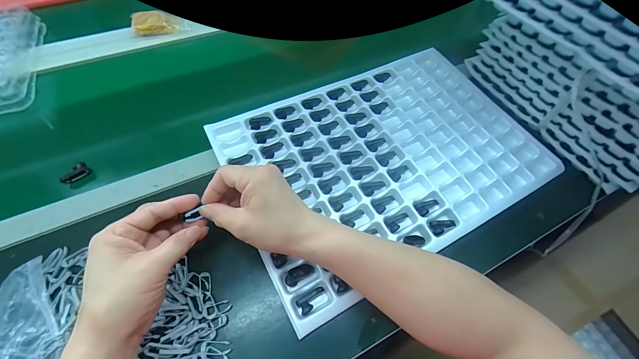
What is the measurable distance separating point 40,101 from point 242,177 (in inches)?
19.03

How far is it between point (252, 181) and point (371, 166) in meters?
0.21

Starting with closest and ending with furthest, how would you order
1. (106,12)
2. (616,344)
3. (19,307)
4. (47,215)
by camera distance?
(19,307)
(47,215)
(106,12)
(616,344)

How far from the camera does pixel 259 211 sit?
0.860 ft

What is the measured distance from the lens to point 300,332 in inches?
11.69

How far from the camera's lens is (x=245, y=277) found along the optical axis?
0.34m

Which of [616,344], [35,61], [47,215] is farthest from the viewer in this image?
[616,344]

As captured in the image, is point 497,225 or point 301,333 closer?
point 301,333

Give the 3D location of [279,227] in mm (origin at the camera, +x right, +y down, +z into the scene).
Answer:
(-40, 48, 267)

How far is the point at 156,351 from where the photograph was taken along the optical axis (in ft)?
0.94

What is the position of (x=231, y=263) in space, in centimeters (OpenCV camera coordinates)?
(-11.4, 10.9, 35.1)

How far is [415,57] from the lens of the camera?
0.54 m

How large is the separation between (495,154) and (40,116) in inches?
30.98

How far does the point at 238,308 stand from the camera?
0.32 metres

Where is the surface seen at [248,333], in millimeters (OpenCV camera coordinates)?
(-80, 175, 307)

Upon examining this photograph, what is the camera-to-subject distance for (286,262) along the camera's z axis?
1.117 ft

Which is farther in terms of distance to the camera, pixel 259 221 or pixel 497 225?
pixel 497 225

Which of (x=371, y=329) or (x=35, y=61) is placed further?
(x=35, y=61)

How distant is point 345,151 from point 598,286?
3.857ft

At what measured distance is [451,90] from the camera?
1.706 feet

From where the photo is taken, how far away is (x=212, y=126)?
41.9 cm

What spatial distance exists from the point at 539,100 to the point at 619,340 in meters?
0.86

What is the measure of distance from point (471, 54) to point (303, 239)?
1.598 feet
